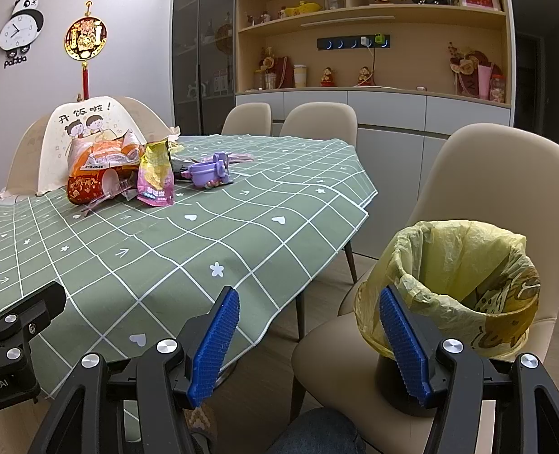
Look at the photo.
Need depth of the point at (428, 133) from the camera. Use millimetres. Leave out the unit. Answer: 1139
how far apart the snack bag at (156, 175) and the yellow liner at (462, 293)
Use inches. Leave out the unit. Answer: 20.5
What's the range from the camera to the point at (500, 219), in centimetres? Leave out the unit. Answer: 46.8
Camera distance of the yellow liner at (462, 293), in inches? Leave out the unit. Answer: 14.6
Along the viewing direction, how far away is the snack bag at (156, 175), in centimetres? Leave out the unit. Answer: 40.0
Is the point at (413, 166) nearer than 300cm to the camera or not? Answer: yes
